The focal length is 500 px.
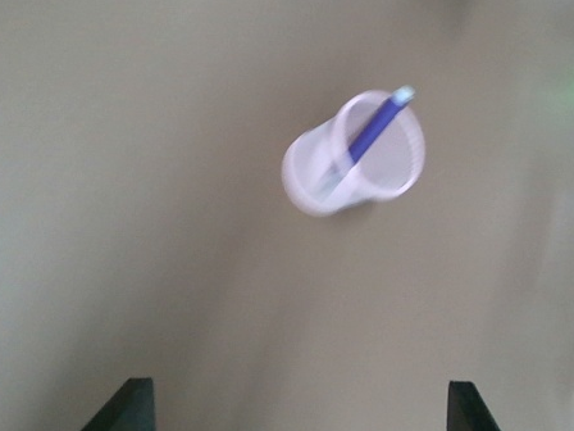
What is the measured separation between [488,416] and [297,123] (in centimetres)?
37.0

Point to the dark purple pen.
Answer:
[372,132]

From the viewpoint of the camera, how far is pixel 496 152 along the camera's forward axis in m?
0.60

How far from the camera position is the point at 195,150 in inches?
16.22

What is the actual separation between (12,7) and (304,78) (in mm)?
238

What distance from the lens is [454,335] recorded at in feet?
1.72

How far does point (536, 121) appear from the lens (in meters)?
0.65

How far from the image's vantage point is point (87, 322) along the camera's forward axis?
35.7 centimetres

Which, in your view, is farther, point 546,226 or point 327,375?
point 546,226

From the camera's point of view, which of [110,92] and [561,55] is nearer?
[110,92]

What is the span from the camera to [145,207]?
386 mm

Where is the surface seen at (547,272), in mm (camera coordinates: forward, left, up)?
(619, -341, -75)

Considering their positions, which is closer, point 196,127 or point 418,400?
point 196,127

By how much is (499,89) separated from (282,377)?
453mm

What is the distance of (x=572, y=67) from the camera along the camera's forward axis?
71.4cm

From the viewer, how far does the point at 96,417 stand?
0.13 metres

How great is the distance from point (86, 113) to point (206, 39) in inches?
4.86

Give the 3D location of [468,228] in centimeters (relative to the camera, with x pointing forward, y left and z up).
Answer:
(55.8, -21.0, -1.6)
